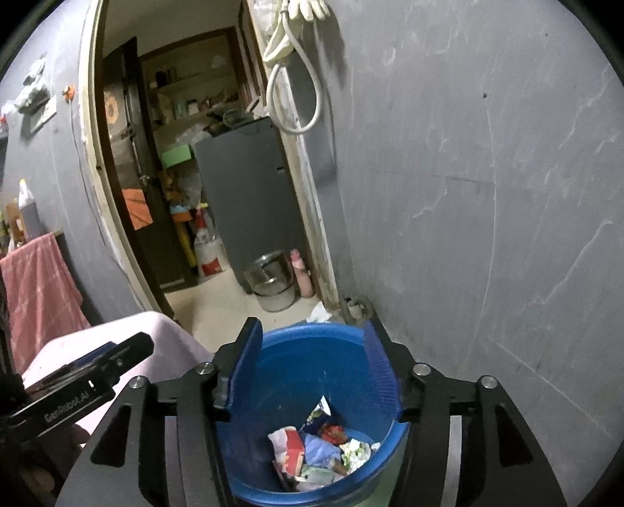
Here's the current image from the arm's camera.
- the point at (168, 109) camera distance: 144.3 centimeters
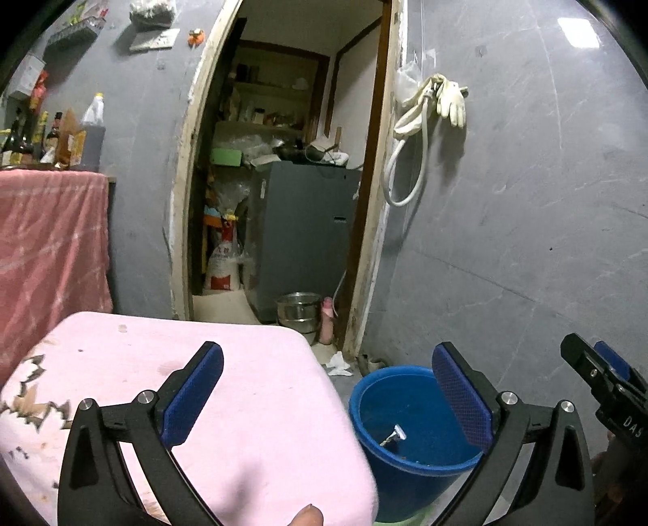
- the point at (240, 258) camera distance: 166.5 centimeters
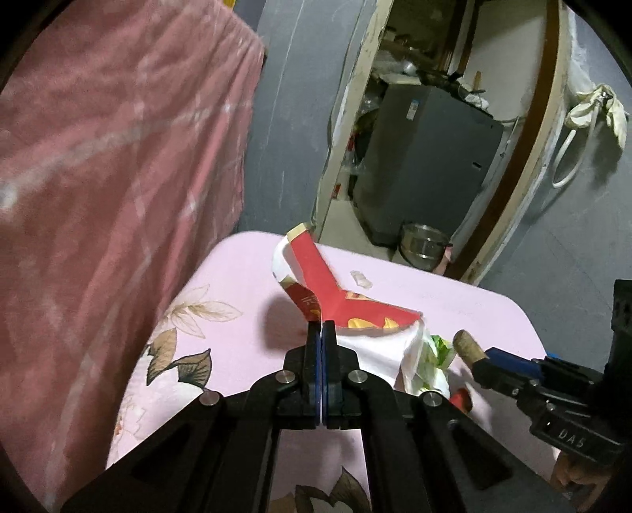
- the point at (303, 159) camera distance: 57.4 centimeters
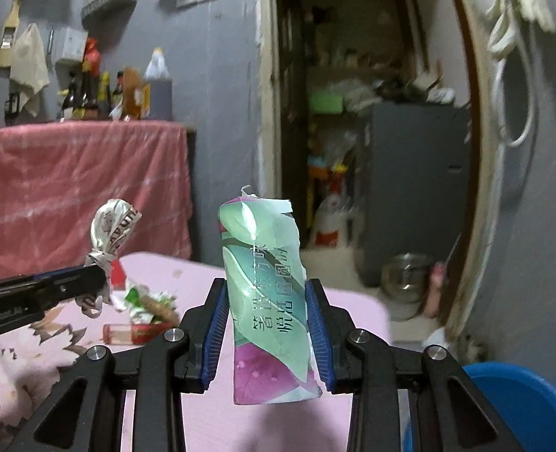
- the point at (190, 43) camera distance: 66.6 centimeters
